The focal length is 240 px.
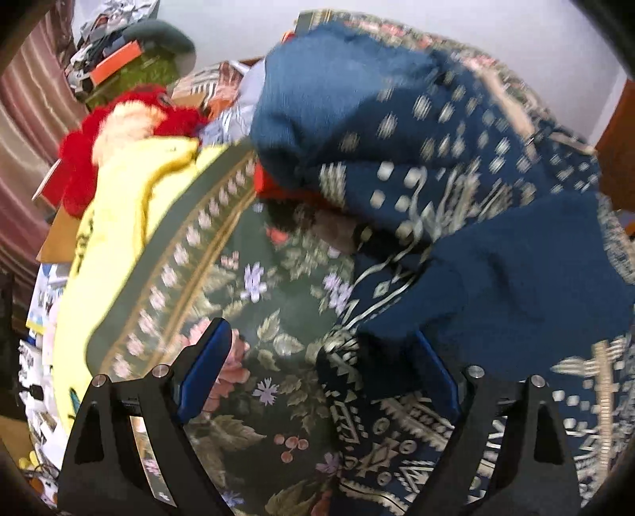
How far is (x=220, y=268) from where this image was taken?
0.537ft

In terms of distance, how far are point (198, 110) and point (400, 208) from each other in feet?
1.309

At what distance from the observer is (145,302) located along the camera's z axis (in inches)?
5.07

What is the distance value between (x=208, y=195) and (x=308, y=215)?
88mm

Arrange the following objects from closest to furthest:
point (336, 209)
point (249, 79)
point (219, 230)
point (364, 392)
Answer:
point (364, 392), point (219, 230), point (336, 209), point (249, 79)

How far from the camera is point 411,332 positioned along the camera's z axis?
9.7 centimetres

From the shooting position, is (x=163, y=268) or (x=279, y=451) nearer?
(x=279, y=451)

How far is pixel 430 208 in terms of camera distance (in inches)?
5.06

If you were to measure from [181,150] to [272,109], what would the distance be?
19.1cm

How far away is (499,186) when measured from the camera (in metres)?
0.128

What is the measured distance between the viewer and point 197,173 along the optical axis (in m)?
0.199

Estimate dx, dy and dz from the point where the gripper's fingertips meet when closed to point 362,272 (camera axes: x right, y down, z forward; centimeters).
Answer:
(2.9, -2.4, 2.7)

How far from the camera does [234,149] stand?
22.9 centimetres

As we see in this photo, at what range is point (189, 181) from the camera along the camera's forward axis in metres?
0.187

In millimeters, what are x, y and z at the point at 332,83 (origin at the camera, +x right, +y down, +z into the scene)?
(9, -109, 127)

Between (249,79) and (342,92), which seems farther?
(249,79)

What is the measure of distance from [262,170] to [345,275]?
11.0cm

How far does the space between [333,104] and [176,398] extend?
0.521 feet

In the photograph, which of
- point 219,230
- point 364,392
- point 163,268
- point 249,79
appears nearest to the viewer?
point 364,392

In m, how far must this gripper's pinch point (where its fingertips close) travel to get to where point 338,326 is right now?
0.021

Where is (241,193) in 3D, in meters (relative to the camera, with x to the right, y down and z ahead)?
(-0.070, -0.057, 0.210)

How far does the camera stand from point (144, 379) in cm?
6.2

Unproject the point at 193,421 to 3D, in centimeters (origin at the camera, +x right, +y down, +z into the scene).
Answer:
(-6.8, 9.1, 9.8)

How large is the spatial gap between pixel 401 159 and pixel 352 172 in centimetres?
3.2

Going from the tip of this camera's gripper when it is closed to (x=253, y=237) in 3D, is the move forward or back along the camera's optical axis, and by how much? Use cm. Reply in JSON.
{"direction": "forward", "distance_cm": 5.5}

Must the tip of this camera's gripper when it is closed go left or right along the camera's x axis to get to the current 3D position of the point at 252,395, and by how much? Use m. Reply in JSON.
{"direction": "left", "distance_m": 0.035}
